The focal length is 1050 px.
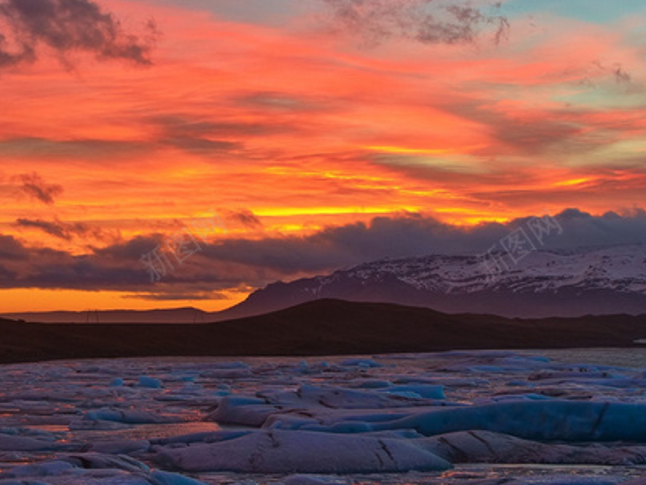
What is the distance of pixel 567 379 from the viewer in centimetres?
3772

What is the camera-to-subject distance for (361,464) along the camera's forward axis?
1508 cm

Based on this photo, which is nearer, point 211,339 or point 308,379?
point 308,379

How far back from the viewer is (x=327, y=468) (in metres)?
14.9

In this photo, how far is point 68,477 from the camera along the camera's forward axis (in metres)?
12.5

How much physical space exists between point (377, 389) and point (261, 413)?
9613 mm

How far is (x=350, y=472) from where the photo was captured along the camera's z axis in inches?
585

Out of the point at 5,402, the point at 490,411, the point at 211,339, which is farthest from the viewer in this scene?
the point at 211,339

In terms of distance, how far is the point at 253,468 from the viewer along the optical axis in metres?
14.9

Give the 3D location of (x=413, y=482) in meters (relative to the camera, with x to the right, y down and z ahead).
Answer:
(1.18, 3.18, 14.00)

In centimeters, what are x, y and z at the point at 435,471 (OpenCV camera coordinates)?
(160, 328, 1519)

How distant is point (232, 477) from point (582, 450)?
20.6 ft

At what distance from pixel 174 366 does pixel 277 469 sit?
34.1 meters

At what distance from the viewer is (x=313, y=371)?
44724 mm

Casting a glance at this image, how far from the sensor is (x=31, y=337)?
59.6m

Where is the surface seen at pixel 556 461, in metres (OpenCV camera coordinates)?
(3.54, 3.35, 16.40)

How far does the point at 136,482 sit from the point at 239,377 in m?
27.9

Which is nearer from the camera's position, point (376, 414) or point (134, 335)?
point (376, 414)

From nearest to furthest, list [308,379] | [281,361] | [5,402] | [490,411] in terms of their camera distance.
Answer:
[490,411]
[5,402]
[308,379]
[281,361]

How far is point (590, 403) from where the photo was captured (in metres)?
20.2

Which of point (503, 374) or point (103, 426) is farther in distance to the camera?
point (503, 374)

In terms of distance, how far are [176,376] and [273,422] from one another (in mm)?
19771

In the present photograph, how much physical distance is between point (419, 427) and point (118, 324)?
53114 millimetres
